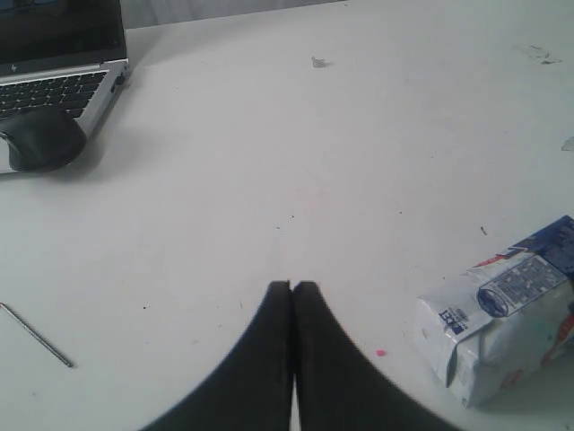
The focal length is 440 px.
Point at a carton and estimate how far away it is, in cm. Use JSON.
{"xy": [508, 318], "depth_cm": 19.0}
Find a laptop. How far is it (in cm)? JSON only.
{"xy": [55, 64], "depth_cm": 56.0}
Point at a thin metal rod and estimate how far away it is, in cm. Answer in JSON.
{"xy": [36, 335], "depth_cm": 28.4}
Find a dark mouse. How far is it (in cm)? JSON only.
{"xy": [39, 140], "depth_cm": 39.5}
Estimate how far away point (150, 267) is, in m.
0.314
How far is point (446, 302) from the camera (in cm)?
20.2
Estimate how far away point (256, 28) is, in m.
0.660
